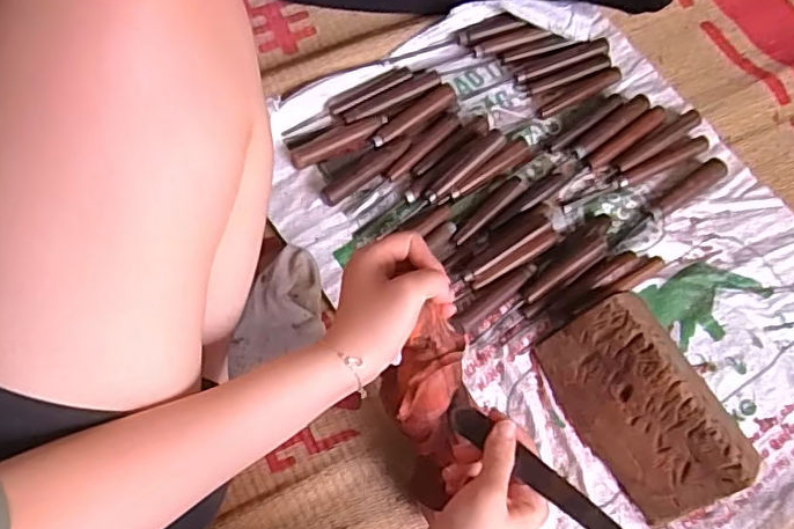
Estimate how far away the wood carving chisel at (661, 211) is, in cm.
70.3
